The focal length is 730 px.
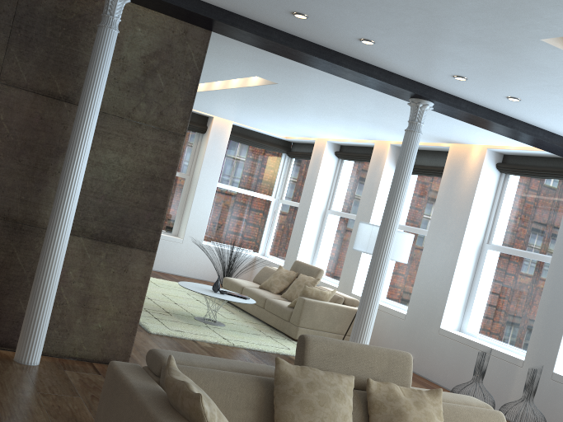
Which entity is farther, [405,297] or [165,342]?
[405,297]

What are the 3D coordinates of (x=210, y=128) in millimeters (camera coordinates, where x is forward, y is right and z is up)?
(13414, -1306, 1508)

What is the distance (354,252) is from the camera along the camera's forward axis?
37.1 feet

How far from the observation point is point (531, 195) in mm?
9059

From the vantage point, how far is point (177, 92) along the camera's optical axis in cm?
601

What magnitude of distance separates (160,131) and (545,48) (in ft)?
9.66

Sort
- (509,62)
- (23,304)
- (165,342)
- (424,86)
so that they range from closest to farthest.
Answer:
(509,62) < (23,304) < (424,86) < (165,342)

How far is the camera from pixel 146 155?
5942mm

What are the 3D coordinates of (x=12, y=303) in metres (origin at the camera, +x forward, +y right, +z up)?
(5.58, -2.10, -0.72)

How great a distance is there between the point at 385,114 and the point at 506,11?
14.5ft

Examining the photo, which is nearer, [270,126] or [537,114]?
[537,114]

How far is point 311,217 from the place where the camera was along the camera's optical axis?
12.8 metres

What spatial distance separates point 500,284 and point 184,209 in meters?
6.48

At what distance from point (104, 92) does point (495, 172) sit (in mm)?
5570

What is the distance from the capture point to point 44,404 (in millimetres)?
4622

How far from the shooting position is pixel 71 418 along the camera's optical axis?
14.8 ft

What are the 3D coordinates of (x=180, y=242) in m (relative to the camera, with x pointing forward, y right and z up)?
(13.38, -1.85, -0.58)

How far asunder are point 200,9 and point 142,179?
4.69ft

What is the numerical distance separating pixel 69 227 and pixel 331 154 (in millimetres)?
7898

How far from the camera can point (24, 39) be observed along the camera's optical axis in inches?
213

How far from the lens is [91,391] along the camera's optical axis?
516 cm

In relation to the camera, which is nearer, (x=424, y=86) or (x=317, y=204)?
(x=424, y=86)

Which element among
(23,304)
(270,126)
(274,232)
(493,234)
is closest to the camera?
(23,304)
